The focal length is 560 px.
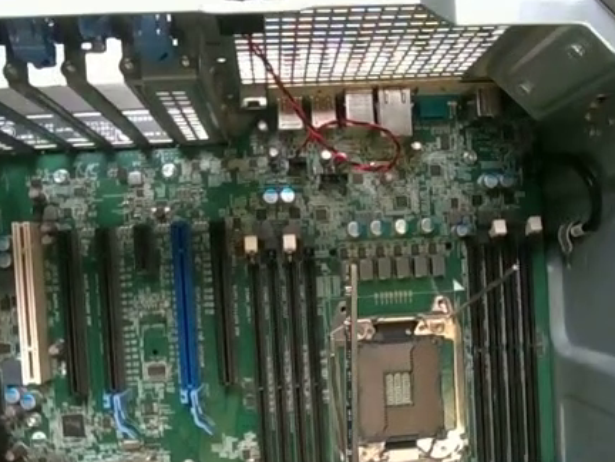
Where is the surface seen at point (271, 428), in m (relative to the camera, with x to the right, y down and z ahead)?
(-0.020, 0.111, 0.306)

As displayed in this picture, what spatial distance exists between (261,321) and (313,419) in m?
0.06

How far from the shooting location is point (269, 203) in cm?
31.0

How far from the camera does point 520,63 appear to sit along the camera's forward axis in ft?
0.81

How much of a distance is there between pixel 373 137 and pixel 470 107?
5.5 cm

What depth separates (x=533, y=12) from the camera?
0.19 m

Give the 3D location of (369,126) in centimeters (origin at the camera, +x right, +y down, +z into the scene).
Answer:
(3.2, -5.4, 29.7)

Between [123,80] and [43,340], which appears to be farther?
[43,340]

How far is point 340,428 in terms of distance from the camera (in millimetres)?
309

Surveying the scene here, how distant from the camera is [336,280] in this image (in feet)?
1.04

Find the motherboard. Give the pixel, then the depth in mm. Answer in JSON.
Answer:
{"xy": [140, 358], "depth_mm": 307}

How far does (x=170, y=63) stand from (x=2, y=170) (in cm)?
15.8

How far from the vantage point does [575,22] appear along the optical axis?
190mm

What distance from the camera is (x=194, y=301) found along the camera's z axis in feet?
1.01

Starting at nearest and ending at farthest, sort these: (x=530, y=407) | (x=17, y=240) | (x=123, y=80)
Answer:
1. (x=123, y=80)
2. (x=17, y=240)
3. (x=530, y=407)

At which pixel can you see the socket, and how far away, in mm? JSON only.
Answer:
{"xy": [397, 387], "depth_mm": 313}

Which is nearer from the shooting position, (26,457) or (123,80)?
(123,80)

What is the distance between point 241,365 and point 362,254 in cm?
9.2

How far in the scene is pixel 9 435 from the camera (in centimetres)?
29.9
